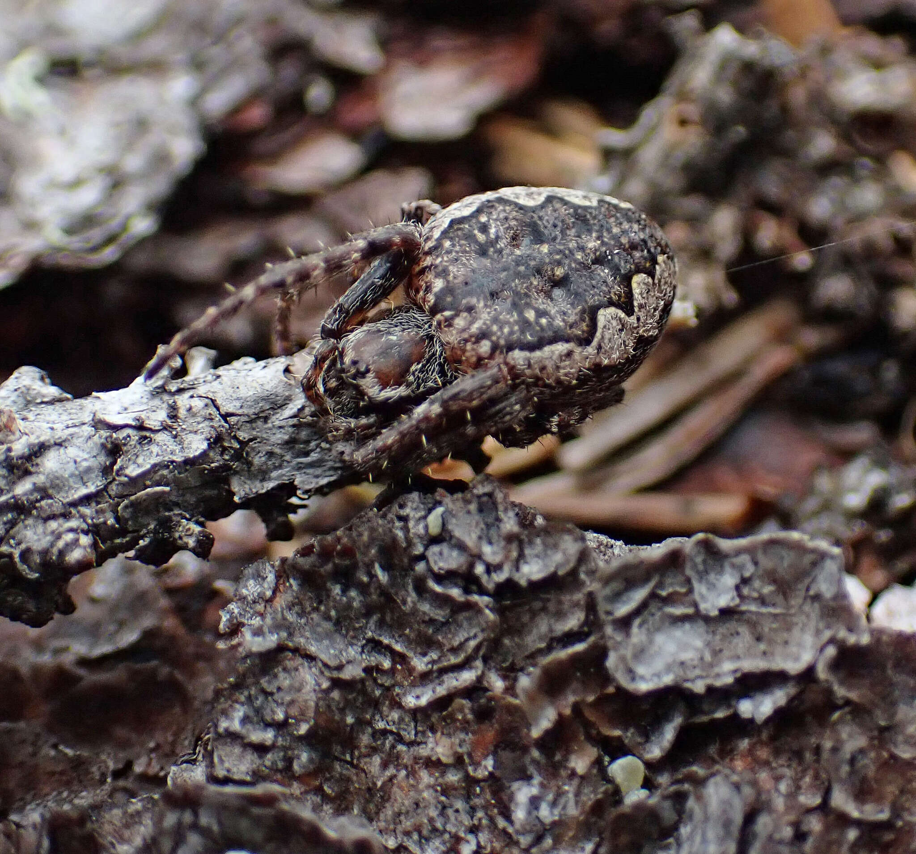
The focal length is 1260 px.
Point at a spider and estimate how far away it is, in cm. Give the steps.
Position in the image: (472, 323)
Edge pixels: (146, 374), (673, 271)
Span in the image = √((673 - 146)² + (374 - 271)²) = 537 px
Actual span ≈ 1.7 cm
Distance = focal length × actual span / span in the image = 1260 × 1.7 / 537 = 4.0 cm
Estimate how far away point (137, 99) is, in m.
0.054
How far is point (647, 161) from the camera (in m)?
0.052
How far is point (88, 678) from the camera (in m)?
0.037
